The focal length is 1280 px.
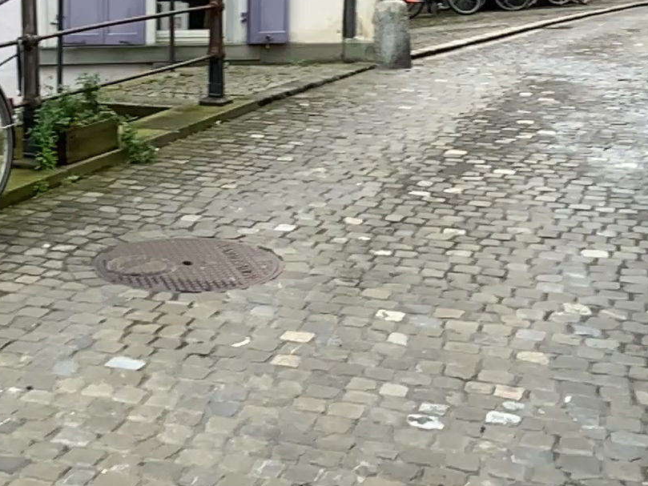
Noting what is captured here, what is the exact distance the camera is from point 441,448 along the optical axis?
131 inches

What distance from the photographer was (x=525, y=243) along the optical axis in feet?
16.7

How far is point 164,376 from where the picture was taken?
366cm

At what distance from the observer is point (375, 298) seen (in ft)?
14.5

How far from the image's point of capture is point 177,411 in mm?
3426

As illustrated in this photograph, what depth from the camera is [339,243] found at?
16.5 ft
